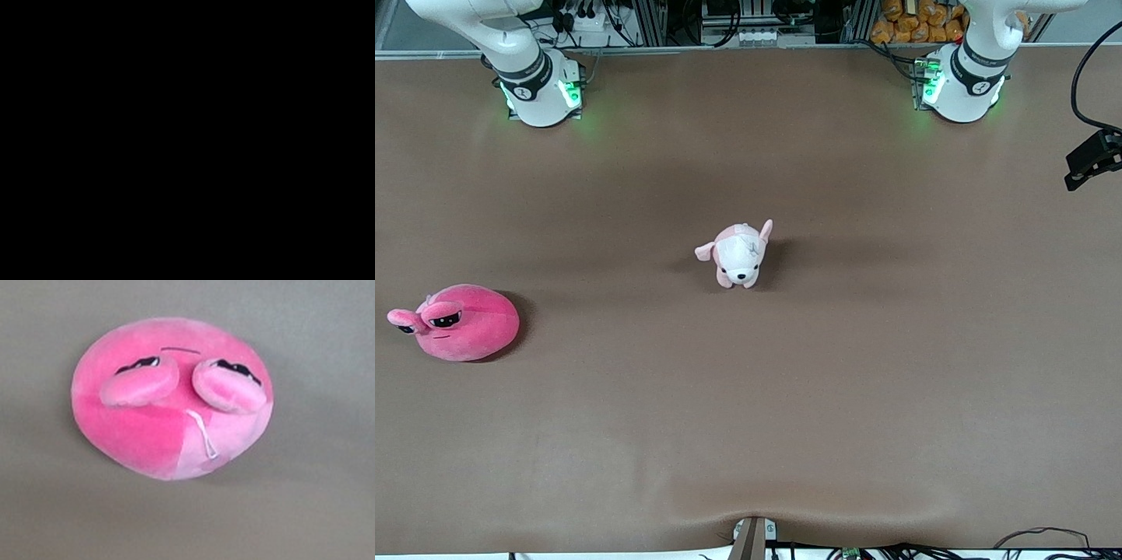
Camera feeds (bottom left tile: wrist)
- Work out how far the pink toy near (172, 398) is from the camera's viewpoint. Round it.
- 46 cm
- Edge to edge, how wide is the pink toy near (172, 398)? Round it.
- 19 cm
